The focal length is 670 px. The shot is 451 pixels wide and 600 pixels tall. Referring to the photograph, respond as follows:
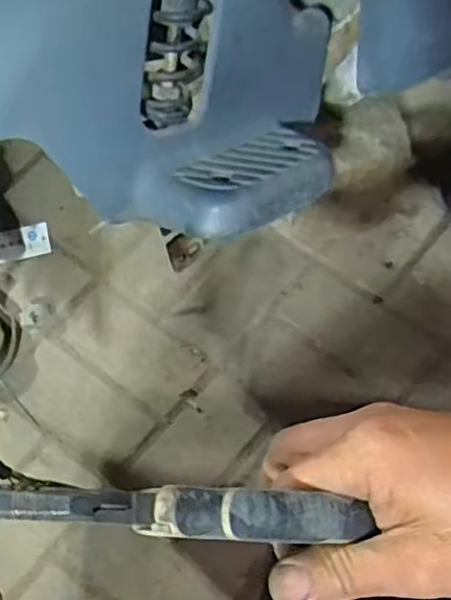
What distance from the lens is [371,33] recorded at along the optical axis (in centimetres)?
69.0

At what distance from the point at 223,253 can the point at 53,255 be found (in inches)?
8.78

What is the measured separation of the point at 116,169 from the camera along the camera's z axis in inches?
20.97

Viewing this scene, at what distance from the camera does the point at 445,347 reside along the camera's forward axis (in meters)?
0.873

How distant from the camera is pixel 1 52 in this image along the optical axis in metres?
0.482

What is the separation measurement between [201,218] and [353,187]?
0.340 meters

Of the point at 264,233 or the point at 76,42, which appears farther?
the point at 264,233

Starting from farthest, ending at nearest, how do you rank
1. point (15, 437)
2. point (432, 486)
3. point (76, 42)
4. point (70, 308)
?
point (70, 308)
point (15, 437)
point (76, 42)
point (432, 486)

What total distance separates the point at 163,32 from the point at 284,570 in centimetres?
41.5

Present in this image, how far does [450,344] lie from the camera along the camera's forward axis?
2.867 ft

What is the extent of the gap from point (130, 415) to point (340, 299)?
301 millimetres

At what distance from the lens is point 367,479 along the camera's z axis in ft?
0.798

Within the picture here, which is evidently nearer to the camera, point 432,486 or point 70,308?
point 432,486

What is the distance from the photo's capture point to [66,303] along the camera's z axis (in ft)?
2.854

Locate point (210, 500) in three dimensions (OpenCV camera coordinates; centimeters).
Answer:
(-0.5, 7.3, 23.7)

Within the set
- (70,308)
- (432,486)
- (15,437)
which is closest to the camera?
(432,486)

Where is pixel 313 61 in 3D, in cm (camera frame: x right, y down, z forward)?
(7.6, -21.1, 68.8)

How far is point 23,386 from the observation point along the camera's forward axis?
32.23 inches

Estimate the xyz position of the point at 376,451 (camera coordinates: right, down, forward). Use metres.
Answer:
(0.054, 0.055, 0.243)

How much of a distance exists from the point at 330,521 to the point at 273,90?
48.4cm

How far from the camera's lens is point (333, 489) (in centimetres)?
25.0

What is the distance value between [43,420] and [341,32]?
51.7 centimetres

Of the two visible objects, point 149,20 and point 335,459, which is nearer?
point 335,459
